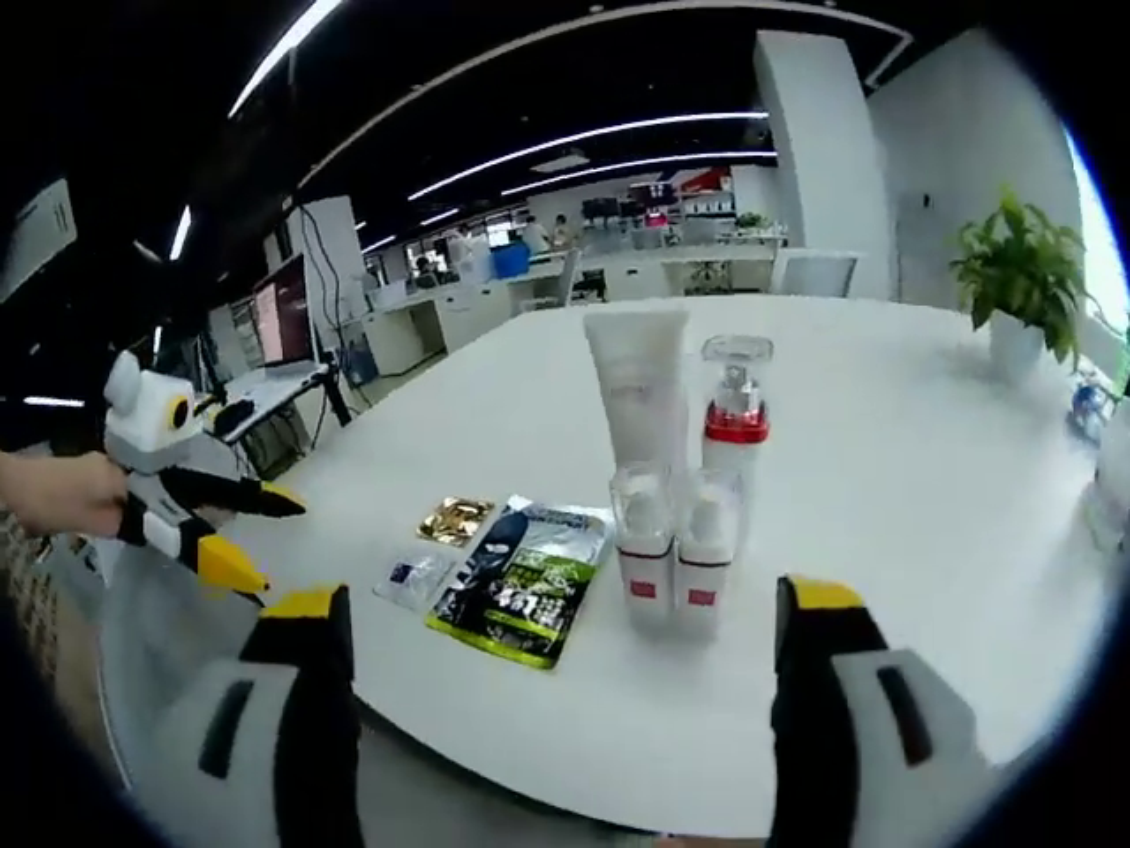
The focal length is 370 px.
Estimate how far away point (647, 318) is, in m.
0.187
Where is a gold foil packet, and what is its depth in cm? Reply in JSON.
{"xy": [456, 520], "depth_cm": 36.3}
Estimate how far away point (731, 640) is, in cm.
19.0
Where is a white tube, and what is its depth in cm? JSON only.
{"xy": [632, 345], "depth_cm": 19.6}
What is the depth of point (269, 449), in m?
1.922
